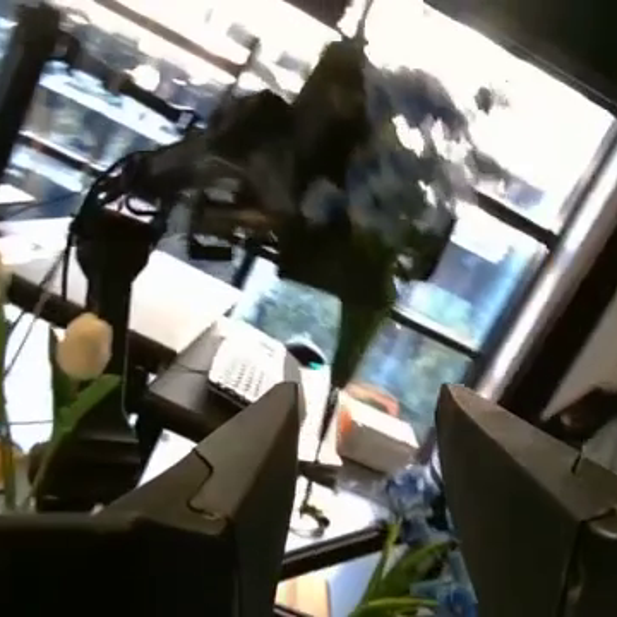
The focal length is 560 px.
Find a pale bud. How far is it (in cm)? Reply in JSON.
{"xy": [83, 352], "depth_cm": 36.5}
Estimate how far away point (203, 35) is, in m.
2.904
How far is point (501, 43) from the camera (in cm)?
296.4
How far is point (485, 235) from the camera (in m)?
3.387
